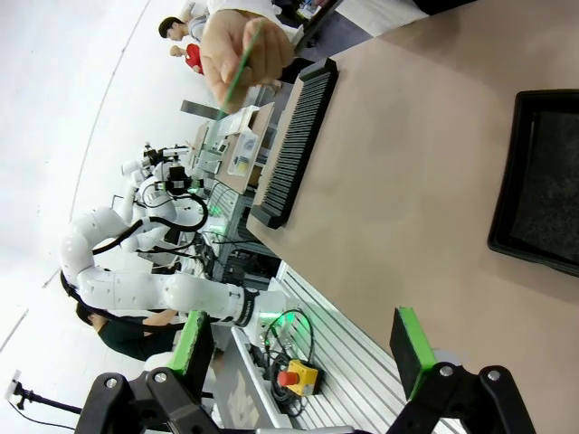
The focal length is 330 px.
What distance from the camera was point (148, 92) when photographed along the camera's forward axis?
13.992ft

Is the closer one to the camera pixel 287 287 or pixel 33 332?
pixel 287 287

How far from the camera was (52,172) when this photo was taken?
385.7 centimetres

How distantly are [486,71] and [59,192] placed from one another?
5.179 meters

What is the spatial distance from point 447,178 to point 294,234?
43.8cm

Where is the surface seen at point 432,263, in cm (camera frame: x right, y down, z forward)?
(18.9, 5.4, 40.5)

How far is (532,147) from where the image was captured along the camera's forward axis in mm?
288

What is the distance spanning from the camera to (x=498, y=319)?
0.296m

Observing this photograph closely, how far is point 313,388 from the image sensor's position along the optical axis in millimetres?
792

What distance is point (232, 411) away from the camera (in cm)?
104.7

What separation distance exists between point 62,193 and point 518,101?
204.99 inches

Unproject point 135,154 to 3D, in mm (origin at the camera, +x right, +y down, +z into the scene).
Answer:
(-2322, -1024, 4404)

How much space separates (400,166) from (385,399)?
0.454 m

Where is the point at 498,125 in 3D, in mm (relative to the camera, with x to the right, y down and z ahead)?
(269, -127, 351)

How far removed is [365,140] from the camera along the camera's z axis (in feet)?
2.049

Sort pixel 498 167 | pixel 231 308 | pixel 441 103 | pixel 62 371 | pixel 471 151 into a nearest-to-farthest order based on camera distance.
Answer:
pixel 498 167, pixel 471 151, pixel 441 103, pixel 231 308, pixel 62 371

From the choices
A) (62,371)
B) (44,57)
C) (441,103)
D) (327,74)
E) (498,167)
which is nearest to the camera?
(498,167)

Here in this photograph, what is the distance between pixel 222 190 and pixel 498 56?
220.7 cm

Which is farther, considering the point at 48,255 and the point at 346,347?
the point at 48,255

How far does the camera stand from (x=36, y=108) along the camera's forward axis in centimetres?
349.7

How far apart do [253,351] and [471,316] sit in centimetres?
92.9

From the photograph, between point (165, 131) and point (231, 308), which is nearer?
point (231, 308)

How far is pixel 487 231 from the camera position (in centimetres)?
33.9
